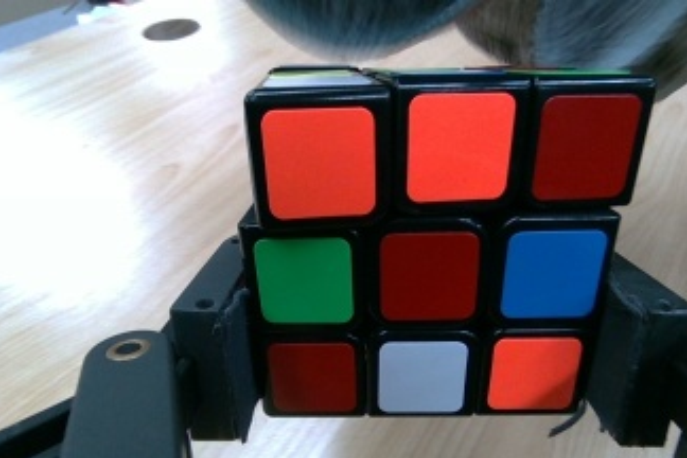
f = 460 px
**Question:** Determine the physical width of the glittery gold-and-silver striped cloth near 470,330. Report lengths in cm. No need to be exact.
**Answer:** no glittery gold-and-silver striped cloth in this image

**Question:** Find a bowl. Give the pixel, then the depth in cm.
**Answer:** bowl not found

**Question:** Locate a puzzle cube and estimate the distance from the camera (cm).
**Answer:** 437,249, 8cm

